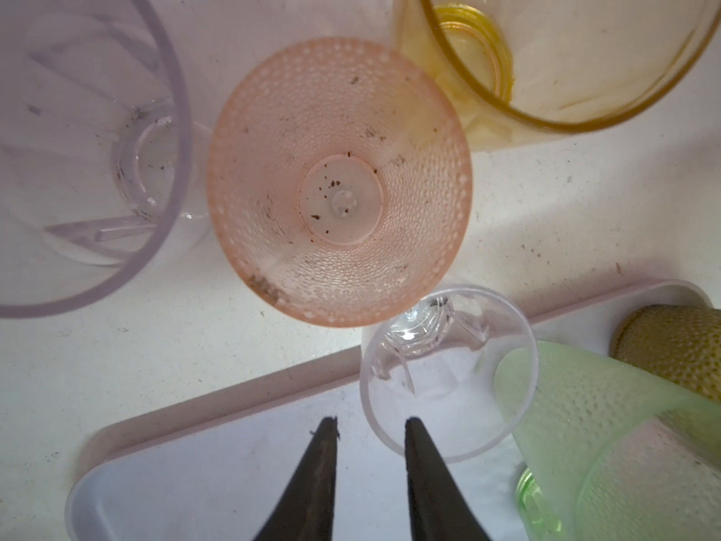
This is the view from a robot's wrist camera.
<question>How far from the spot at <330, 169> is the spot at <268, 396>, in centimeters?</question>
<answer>12.3 centimeters</answer>
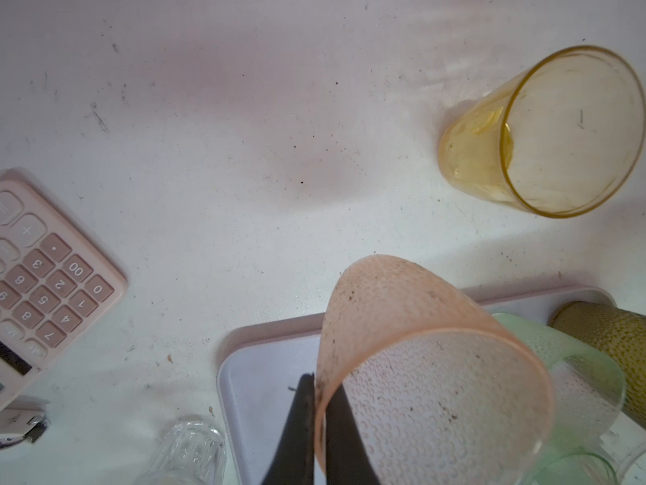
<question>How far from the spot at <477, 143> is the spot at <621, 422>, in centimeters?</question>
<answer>24.8 centimeters</answer>
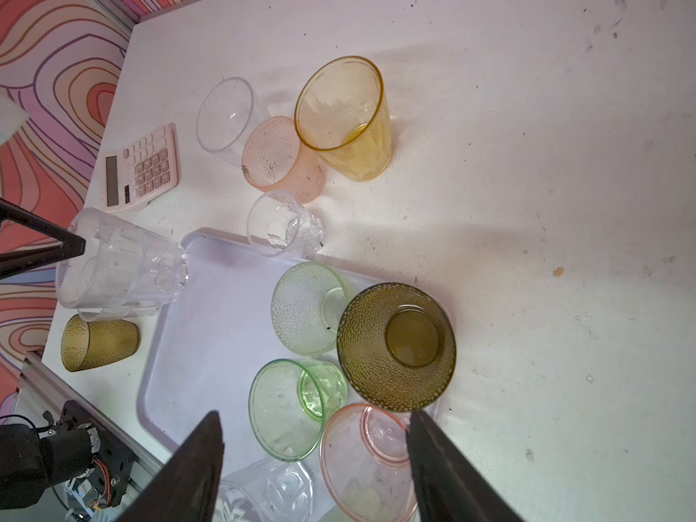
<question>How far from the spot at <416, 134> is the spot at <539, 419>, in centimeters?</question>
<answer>26.3 centimeters</answer>
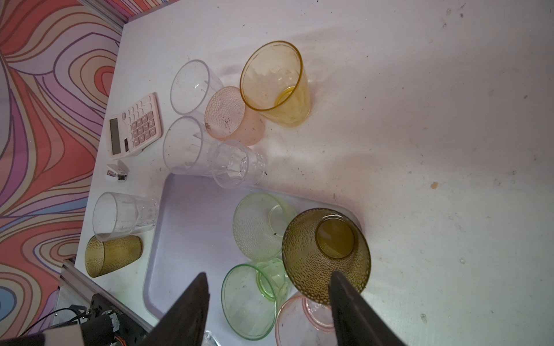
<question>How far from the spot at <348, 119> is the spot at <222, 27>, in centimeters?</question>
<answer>33.1 centimeters</answer>
